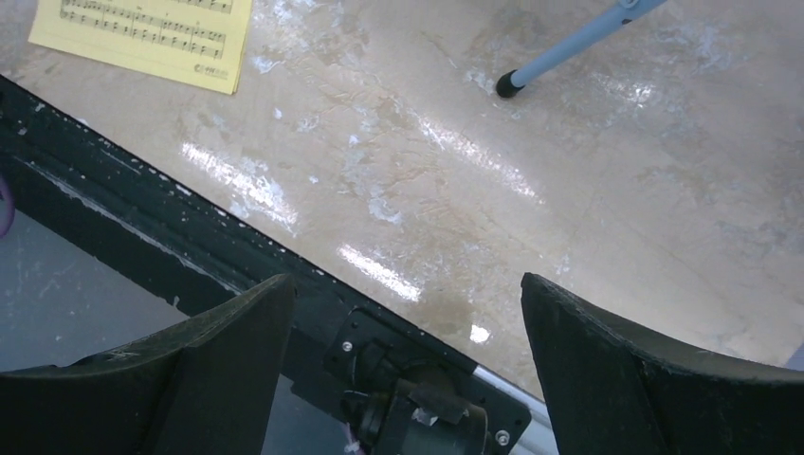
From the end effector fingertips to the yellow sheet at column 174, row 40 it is 0.389 meters.
